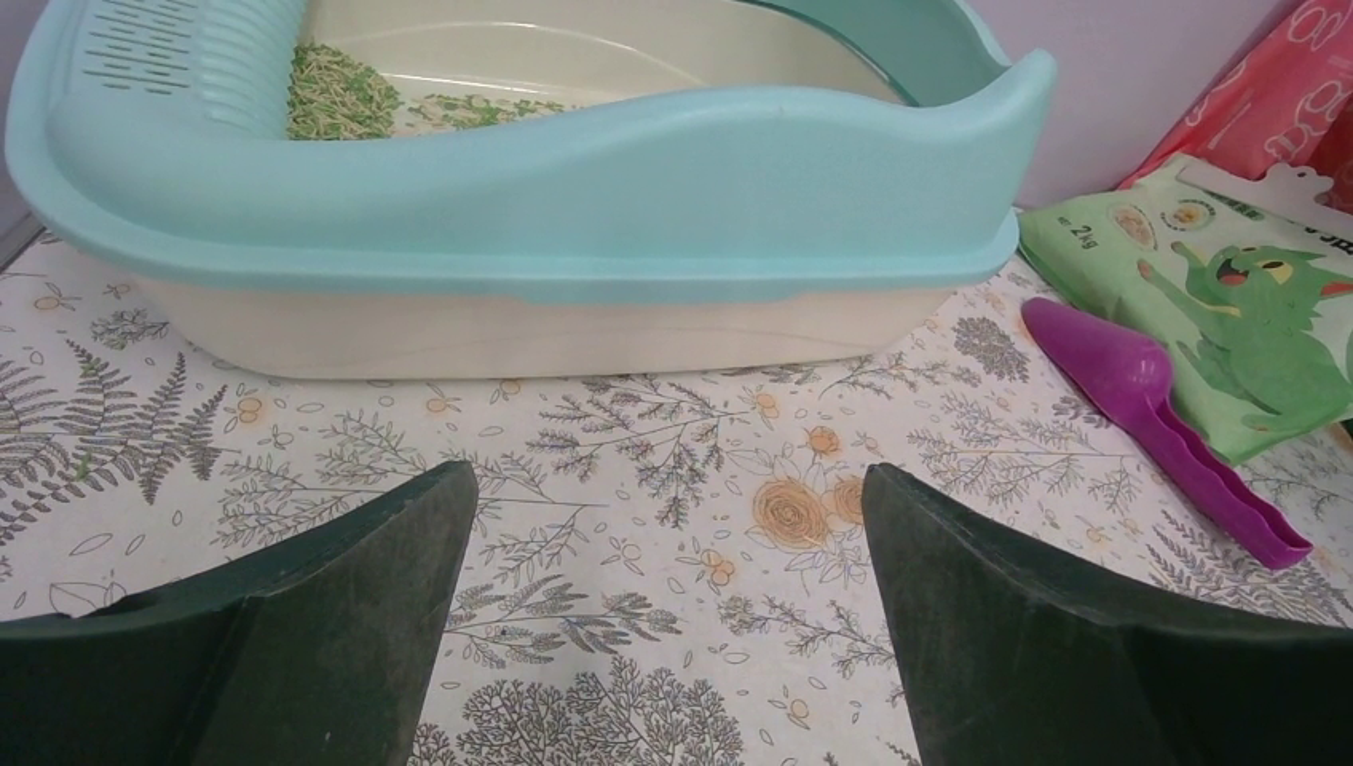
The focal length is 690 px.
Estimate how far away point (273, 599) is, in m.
0.077
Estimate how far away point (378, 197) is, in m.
0.237
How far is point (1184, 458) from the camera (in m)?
0.421
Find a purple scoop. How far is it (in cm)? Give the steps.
Position in the image: (1111, 358)
Edges: (1057, 303), (1304, 554)
Span in pixels = √((1304 − 1057)² + (554 − 303)²) = 352 px
True span ≈ 21.2 cm
Distance from the camera = focal length × true span / span in pixels = 690 × 21.2 / 352 = 41.6 cm
